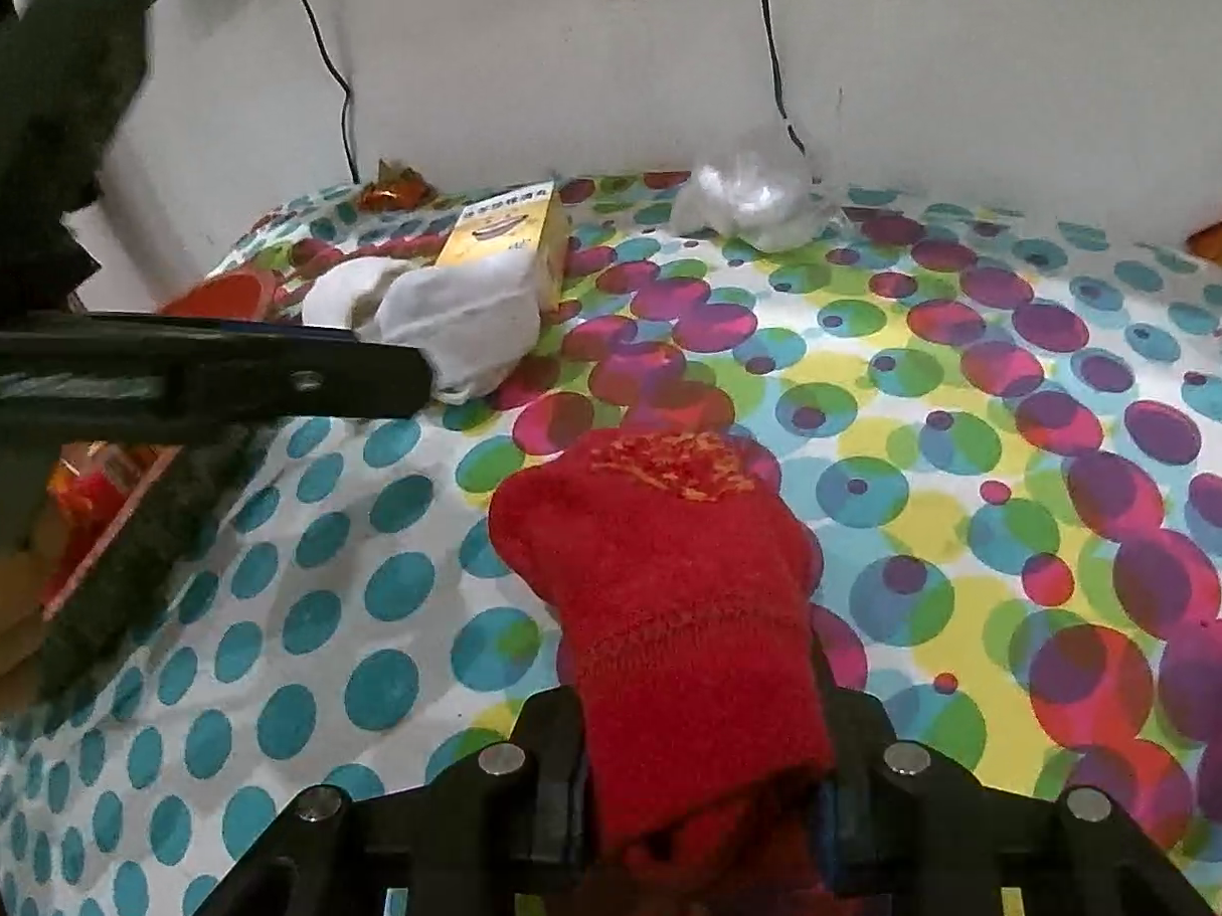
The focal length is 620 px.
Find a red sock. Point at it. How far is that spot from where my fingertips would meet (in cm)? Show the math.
Where the fingertips would meet: at (707, 653), depth ~ 12.9 cm
Red sock: at (672, 565), depth ~ 9.3 cm
Forward = object depth - fingertip depth = 9.3 - 12.9 = -3.6 cm
Right of the fingertips ~ -0.6 cm
Down from the fingertips ~ -2.4 cm
Total distance = sqrt(forward**2 + right**2 + down**2) = sqrt((-3.6)**2 + (-0.6)**2 + (-2.4)**2) = 4.4 cm
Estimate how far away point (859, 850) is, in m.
0.065
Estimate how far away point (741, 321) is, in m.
0.221
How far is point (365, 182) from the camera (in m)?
0.430
